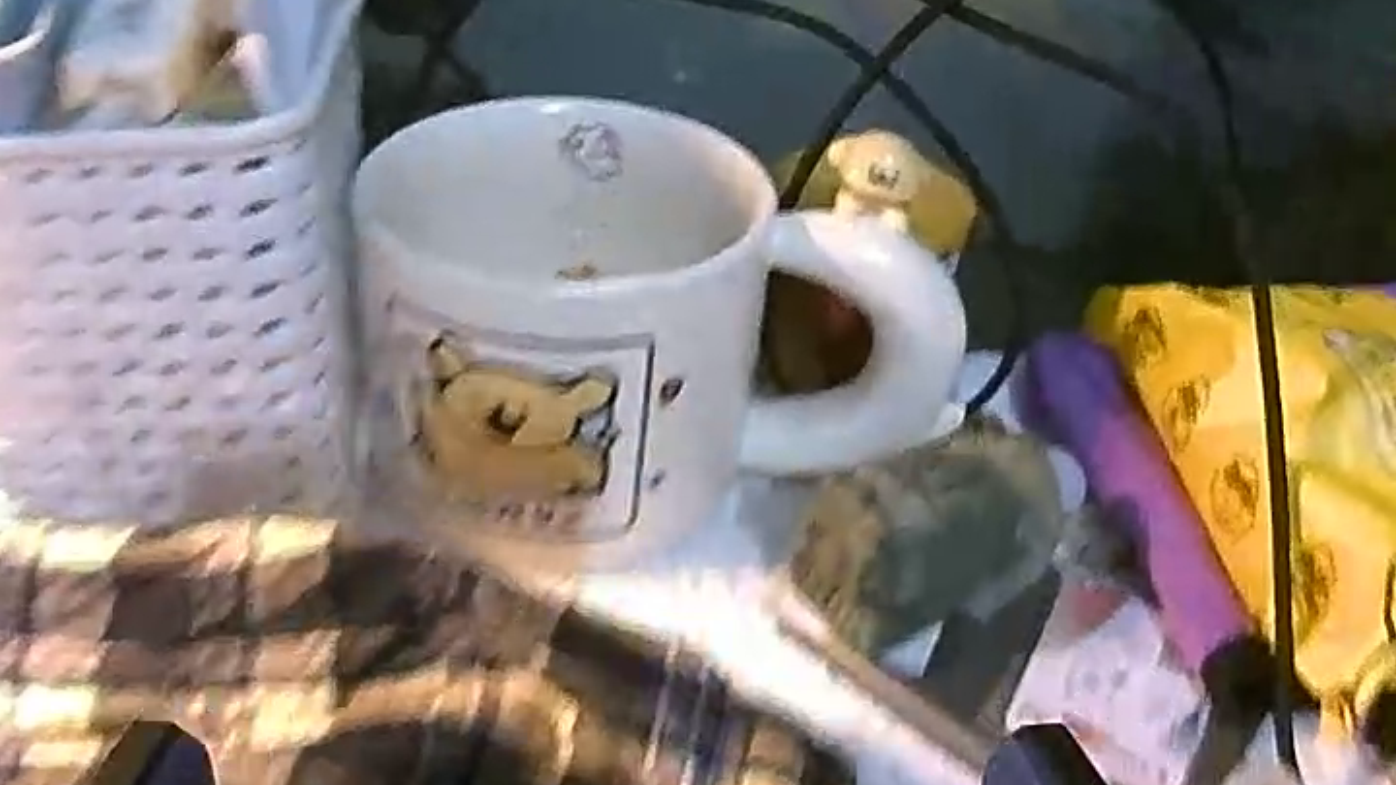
Does a 30 centimeters opening suffice to grasp the mug located at (507, 400) across its width?
A) Yes
B) No

A

What distance is the mug located at (507, 400) from the camera at?
A) 25 centimeters
B) 18 centimeters

A

